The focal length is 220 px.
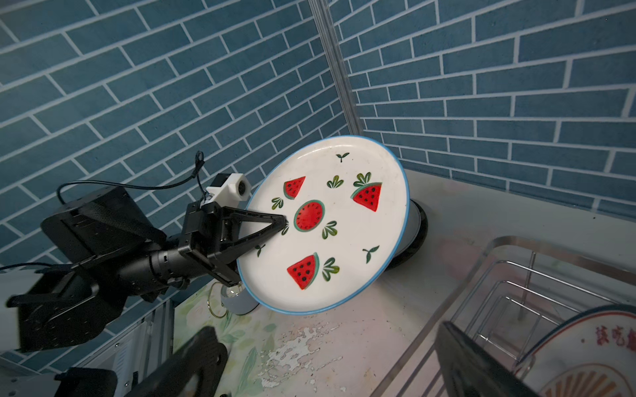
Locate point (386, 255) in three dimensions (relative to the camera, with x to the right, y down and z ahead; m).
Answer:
(0.052, 0.037, 0.186)

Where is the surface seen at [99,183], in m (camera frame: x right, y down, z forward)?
(-0.444, -0.046, 0.444)

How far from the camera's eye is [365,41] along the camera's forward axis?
0.56 metres

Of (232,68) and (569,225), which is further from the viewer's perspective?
(232,68)

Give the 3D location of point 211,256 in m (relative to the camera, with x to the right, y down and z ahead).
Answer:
(-0.121, 0.049, 0.242)

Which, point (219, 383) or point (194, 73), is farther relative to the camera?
point (194, 73)

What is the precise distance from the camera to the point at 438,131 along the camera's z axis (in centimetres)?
53.4

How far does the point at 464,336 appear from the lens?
0.261 feet

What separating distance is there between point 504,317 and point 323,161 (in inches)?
12.20

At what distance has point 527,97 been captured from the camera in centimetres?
36.6

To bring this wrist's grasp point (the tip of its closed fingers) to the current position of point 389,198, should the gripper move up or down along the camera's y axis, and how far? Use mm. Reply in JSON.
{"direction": "up", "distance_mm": 59}

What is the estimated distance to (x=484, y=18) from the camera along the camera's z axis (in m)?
0.35

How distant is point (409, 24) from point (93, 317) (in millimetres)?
657

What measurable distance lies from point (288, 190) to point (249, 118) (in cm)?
38.8

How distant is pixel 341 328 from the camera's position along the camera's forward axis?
0.37m

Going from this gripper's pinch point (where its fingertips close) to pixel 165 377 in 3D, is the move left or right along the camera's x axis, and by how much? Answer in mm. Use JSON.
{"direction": "left", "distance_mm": 47}

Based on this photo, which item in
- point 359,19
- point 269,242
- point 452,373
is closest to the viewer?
point 452,373

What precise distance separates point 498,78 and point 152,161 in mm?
713

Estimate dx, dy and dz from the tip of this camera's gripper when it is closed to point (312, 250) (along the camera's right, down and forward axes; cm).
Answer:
(-1.1, -0.8, 14.1)

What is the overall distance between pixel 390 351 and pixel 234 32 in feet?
2.26

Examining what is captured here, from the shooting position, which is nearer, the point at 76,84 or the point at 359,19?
the point at 76,84

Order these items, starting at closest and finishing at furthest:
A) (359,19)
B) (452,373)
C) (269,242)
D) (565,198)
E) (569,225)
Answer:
(452,373), (269,242), (569,225), (565,198), (359,19)

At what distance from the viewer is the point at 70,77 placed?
41.6 centimetres

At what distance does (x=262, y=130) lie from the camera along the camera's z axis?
0.62m

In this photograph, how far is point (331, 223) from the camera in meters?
0.24

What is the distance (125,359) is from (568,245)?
877mm

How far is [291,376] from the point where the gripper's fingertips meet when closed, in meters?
0.32
